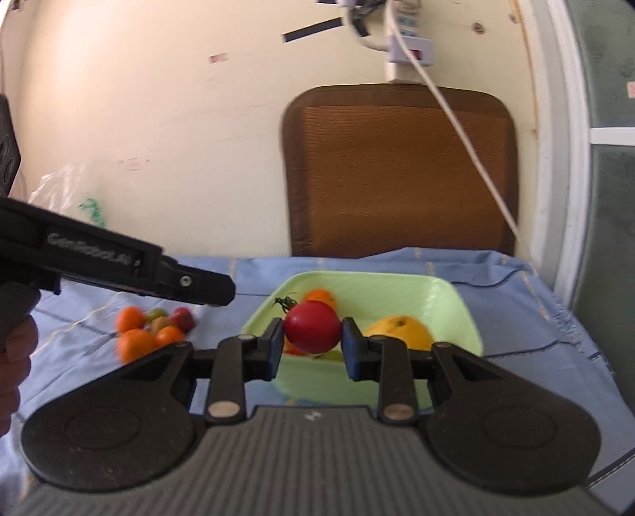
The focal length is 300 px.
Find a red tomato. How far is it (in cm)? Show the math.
Position in the image: (312, 325)
Endpoints: (297, 304), (328, 350)
Apparent size = √((328 - 297)² + (350 - 304)²) = 55 px
True size ≈ 2.6 cm
Distance = focal length × true size / apparent size = 300 × 2.6 / 55 = 14.2 cm
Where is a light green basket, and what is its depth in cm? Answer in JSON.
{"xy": [367, 298], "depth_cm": 32.1}
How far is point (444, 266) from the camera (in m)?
0.389
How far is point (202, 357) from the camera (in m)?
0.086
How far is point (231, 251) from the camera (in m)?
0.515
